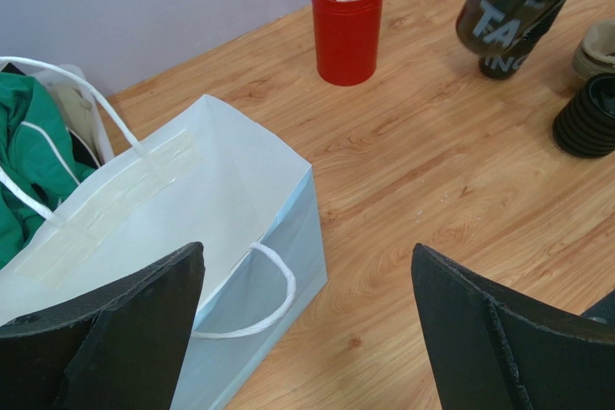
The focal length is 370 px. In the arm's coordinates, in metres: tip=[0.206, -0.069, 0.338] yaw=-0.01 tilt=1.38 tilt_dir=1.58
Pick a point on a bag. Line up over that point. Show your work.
Bag: at (208, 184)
Spot straight below the gripper: (334, 358)
Gap right in the image ≈ -0.107 m
Gap up in the image ≈ 0.131 m
Image right, in the arm's axes = (cos(yaw), sin(yaw)) = (cos(-0.01), sin(-0.01)) = (1.000, -0.010)
Image up, in the arm's axes = (-sin(yaw), cos(yaw)) = (0.010, 1.000)
Move = gap right · image right + gap up · image up = -0.107 · (1.000, -0.010) + 0.131 · (0.010, 1.000) = (-0.106, 0.132) m
New position = tip + move = (0.206, -0.069) + (-0.106, 0.132) = (0.100, 0.063) m
Distance to move = √((-0.106)² + 0.132²) = 0.169 m
Lined up before the move (within 0.02 m)? 0.169 ≥ 0.02, so no
